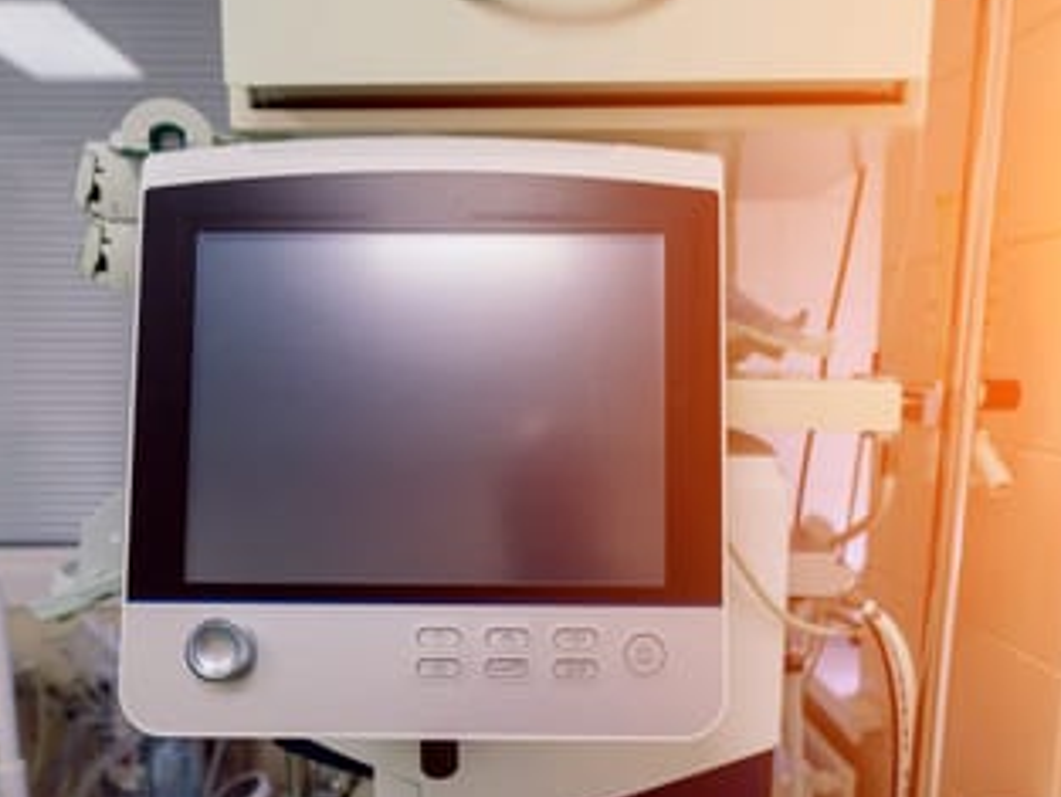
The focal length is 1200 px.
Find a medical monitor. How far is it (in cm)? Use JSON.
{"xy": [425, 442], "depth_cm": 74.7}
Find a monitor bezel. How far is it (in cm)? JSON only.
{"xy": [425, 215], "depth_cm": 74.3}
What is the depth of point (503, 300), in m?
0.744
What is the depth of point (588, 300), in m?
0.743
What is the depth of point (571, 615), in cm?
74.7
